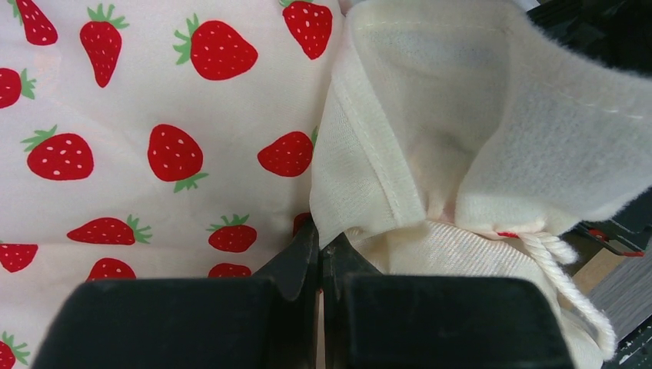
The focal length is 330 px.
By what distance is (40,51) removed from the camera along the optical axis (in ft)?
0.382

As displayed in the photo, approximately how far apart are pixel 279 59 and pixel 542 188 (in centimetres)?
10.0

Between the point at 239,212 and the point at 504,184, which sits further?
the point at 239,212

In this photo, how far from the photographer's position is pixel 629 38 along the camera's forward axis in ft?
0.306

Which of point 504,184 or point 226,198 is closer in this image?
point 504,184

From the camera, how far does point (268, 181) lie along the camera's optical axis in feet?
0.420

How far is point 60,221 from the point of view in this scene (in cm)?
12.7

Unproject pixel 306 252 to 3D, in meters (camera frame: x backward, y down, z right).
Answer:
(-0.099, 0.020, -0.006)

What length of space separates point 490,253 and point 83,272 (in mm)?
159

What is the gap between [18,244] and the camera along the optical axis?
0.130m

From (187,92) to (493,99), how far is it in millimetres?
105

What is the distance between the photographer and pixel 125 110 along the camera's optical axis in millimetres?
120

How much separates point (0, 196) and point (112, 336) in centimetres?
13.4

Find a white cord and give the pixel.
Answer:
[573, 288]

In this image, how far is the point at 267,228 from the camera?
135mm

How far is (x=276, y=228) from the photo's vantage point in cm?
13.5

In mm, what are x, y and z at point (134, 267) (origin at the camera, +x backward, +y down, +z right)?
(-138, 34, -80)

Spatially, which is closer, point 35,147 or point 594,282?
point 35,147
